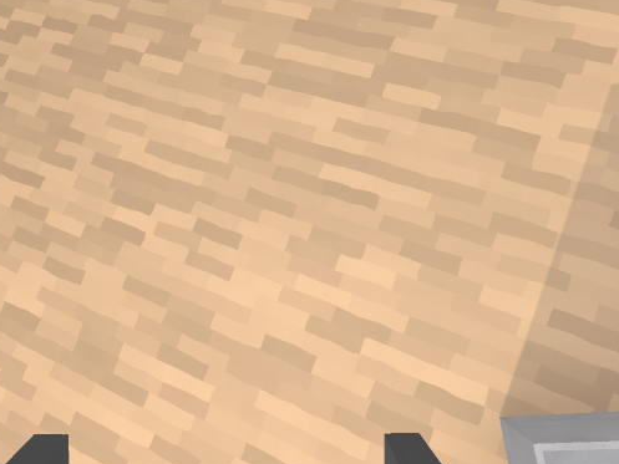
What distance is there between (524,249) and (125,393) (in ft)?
0.77

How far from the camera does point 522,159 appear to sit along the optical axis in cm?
29.6

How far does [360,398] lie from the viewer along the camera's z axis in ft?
0.94

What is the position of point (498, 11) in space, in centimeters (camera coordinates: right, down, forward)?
(10.7, -12.6, 31.5)

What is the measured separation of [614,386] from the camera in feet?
0.88

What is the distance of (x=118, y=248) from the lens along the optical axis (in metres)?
0.33

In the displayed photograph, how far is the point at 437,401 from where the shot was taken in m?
0.28

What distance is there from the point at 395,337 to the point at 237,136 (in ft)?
0.49

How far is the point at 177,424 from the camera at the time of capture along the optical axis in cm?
29.9

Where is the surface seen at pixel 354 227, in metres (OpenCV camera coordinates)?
(0.024, -0.003, 0.305)

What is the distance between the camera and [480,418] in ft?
0.90

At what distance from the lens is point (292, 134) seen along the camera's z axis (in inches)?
12.71

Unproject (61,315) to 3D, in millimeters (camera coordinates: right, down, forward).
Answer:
(-156, 53, 326)

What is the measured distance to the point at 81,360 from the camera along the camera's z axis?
0.32 meters
